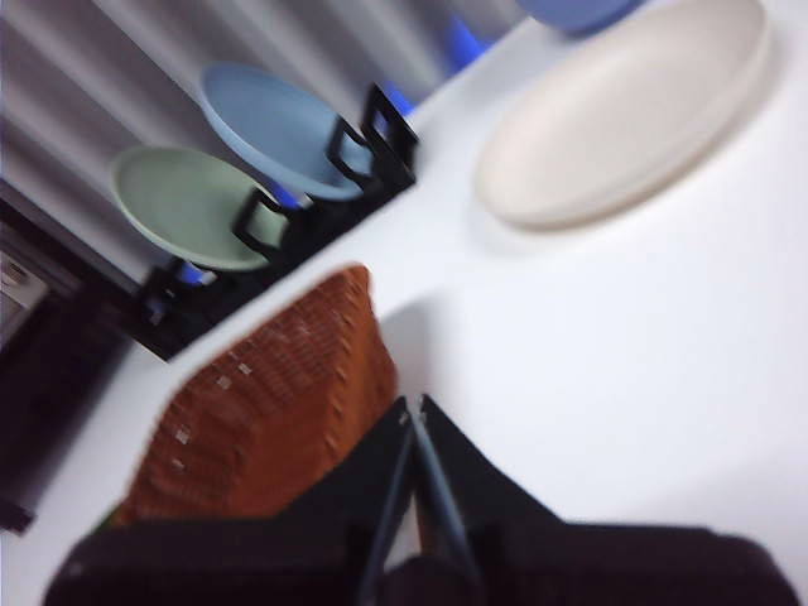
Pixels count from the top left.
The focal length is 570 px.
Can you tell me how I should move the hand, sideways, vertically and forward or back, to get to the cream plate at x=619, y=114 (m)? Number only. Positive means right and down and forward. Answer: 0.147, -0.049, 0.326
